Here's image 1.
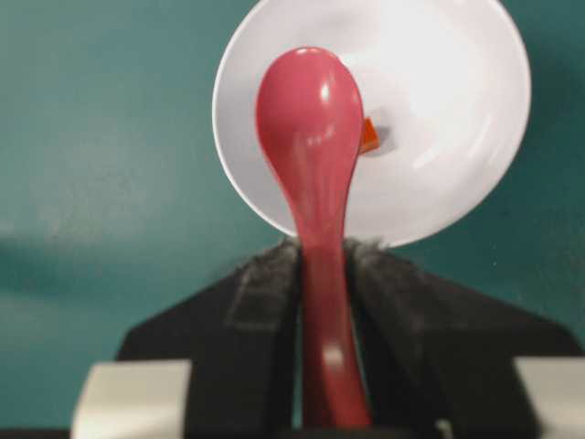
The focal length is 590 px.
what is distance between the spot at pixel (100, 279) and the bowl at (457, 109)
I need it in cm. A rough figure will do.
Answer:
23
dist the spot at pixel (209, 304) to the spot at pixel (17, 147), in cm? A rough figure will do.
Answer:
36
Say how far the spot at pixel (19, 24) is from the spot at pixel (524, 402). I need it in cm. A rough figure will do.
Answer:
45
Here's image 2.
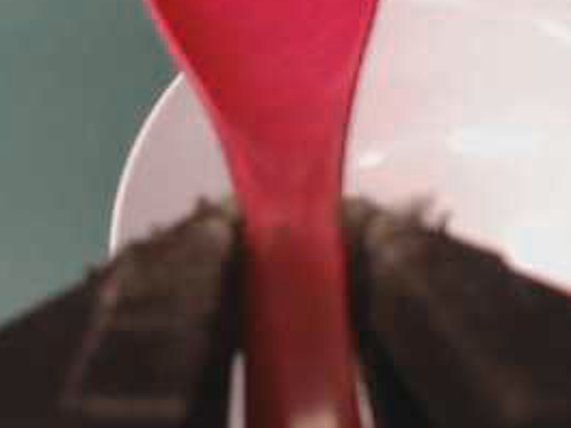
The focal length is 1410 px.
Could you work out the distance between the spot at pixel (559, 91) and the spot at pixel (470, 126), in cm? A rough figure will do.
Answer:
3
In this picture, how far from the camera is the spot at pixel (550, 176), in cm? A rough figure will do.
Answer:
39
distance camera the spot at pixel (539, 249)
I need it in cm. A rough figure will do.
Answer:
39
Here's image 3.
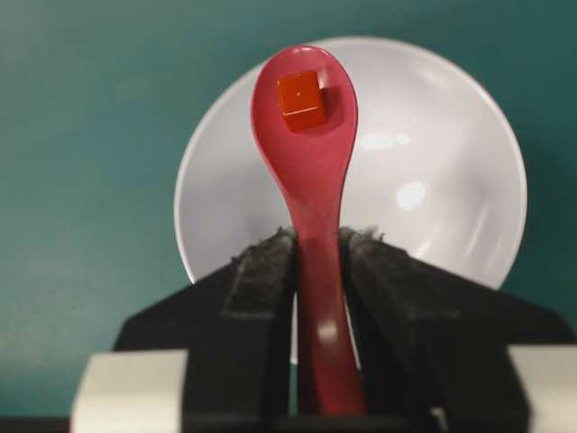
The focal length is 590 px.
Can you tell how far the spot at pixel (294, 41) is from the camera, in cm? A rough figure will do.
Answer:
36
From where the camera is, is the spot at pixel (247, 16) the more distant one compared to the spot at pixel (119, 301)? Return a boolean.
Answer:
true
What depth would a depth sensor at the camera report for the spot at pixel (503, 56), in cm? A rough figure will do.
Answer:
33
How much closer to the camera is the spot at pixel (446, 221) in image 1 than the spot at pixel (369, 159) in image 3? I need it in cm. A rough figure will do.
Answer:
6
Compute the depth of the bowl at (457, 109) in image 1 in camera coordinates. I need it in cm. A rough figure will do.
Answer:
31
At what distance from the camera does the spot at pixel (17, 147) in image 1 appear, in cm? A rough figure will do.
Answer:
40
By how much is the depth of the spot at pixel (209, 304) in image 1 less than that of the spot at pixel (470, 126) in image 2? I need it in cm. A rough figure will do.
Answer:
30
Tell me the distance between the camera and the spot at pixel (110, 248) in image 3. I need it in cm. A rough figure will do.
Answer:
34
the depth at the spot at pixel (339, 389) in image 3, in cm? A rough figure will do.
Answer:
13
